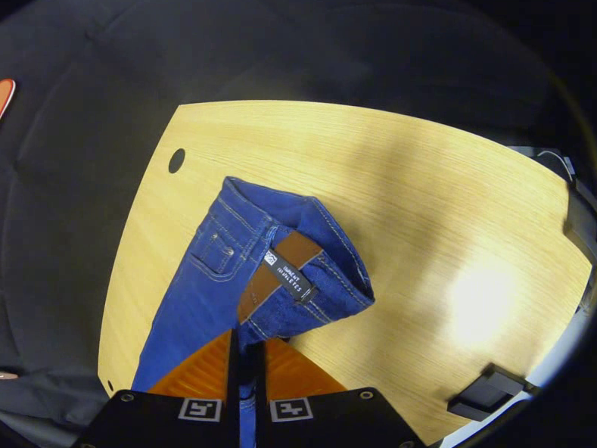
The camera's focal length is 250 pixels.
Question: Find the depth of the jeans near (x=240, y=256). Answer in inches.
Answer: Roughly 9.8 in.

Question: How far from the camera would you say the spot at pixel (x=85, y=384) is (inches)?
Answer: Roughly 15.8 in.

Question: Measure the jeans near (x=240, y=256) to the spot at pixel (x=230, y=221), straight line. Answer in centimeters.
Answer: 5.0 cm or so.

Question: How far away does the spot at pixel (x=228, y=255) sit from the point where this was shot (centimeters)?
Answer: Its depth is about 26.1 cm.

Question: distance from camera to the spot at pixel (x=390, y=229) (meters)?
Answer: 0.184 m, roughly.

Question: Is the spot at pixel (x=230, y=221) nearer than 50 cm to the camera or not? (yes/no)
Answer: yes

